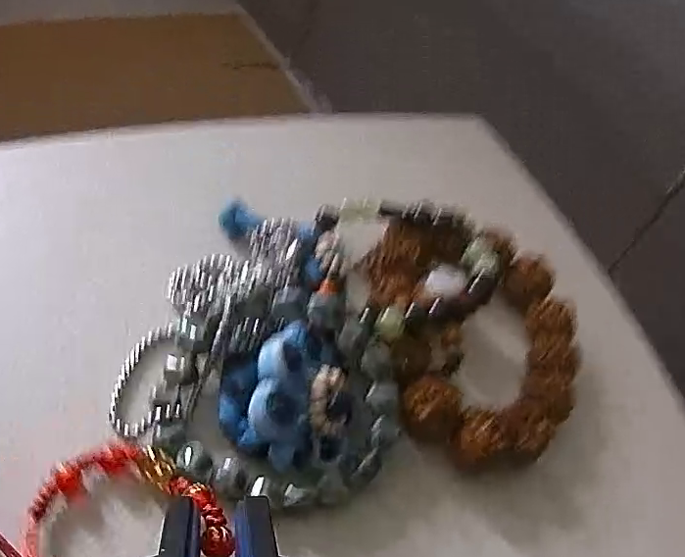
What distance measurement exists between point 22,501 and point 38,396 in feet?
0.10

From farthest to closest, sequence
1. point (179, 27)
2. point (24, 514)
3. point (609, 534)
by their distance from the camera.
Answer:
point (179, 27), point (609, 534), point (24, 514)

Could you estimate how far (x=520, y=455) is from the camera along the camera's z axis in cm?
18.4

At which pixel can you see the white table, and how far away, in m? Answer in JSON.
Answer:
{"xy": [32, 265], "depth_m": 0.166}

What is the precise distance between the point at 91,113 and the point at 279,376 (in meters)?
0.91

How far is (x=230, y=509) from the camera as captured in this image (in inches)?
5.54

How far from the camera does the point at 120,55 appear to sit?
1.05m

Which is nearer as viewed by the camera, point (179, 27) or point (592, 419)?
point (592, 419)

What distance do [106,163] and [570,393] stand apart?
18.2cm

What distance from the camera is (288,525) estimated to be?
143 mm

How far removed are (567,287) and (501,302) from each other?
0.04 m

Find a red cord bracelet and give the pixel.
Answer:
(110, 491)

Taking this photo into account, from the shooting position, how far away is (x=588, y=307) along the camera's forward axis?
24.4cm

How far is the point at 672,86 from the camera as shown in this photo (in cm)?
53.7

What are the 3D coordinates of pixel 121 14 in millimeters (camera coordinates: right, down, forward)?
(-450, -594, 1166)

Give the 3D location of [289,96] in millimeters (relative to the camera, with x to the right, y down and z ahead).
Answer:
(-90, -347, 1112)

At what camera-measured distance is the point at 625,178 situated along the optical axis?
0.61m

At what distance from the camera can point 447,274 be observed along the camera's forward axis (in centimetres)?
21.3

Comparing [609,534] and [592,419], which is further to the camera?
[592,419]
